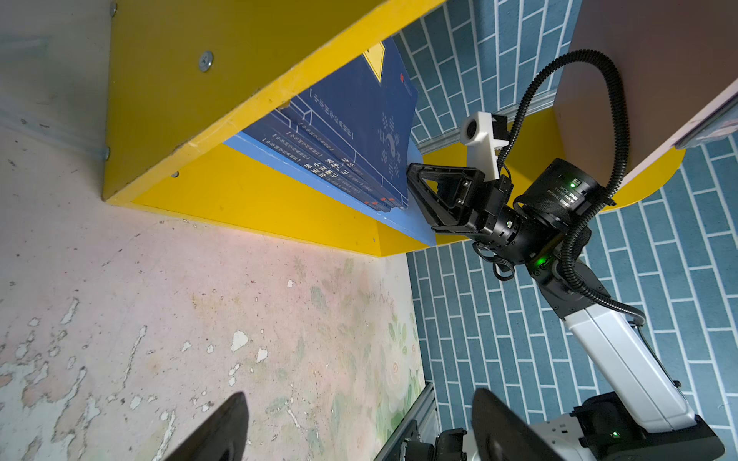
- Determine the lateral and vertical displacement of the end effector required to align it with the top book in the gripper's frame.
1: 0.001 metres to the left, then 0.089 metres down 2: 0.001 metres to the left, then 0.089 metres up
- 2
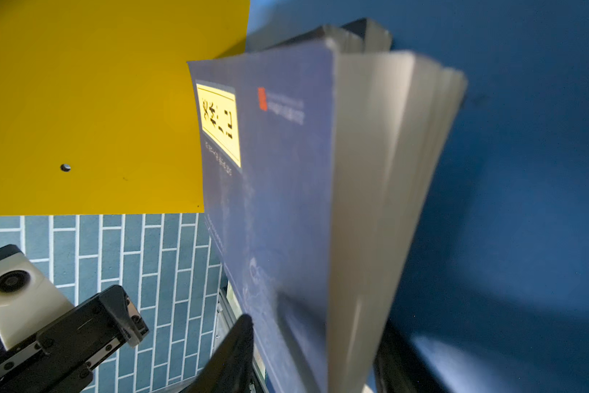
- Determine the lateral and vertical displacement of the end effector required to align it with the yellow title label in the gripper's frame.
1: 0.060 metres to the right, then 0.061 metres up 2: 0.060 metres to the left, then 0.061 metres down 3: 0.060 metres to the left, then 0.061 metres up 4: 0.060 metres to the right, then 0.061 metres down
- 3
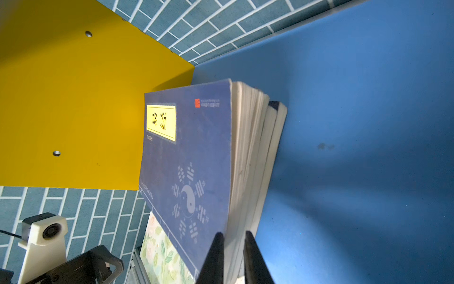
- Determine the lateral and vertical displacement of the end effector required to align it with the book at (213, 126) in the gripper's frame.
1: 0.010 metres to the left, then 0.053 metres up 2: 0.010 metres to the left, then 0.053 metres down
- 1
